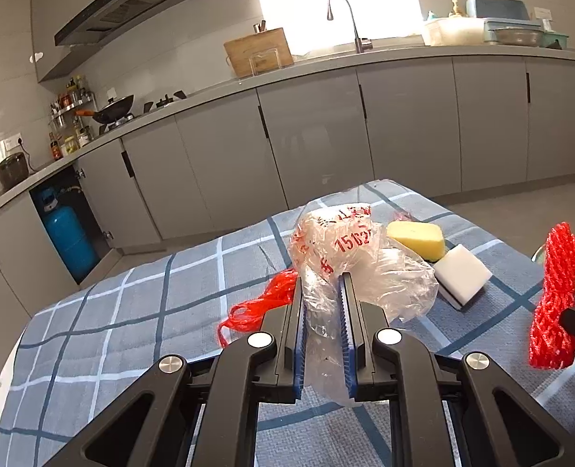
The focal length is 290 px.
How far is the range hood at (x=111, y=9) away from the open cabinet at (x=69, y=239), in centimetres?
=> 142.1
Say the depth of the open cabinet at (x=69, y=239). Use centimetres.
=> 145.7
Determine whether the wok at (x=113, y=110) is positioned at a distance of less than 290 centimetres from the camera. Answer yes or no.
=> Yes
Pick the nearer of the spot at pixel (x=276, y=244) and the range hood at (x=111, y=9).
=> spot at pixel (x=276, y=244)
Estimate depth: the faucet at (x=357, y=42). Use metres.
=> 1.274
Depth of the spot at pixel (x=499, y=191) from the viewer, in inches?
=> 46.2
